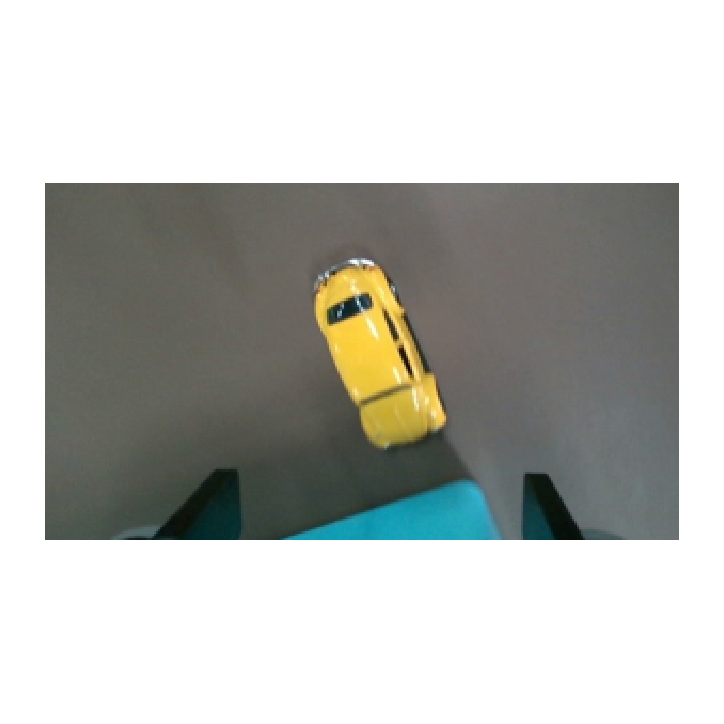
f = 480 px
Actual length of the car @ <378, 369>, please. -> 10.6 cm.
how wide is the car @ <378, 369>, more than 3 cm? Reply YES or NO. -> YES.
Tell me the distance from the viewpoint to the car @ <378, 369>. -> 25.4 cm.
